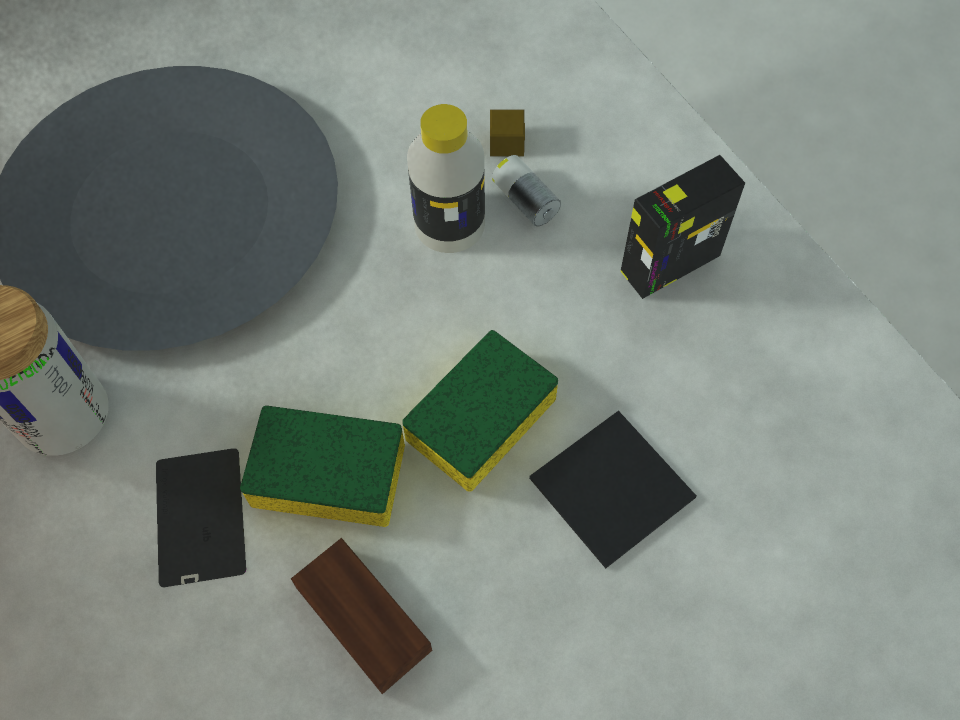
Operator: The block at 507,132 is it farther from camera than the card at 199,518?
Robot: Yes
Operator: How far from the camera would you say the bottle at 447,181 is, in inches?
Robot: About 27.7 in
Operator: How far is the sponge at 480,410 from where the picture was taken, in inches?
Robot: About 26.9 in
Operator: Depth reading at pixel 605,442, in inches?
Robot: About 27.6 in
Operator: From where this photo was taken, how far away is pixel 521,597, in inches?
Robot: About 25.9 in
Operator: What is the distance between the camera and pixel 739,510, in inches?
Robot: About 26.9 in
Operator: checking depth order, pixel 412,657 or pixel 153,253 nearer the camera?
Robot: Pixel 412,657
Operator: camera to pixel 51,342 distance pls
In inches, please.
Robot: About 24.6 in
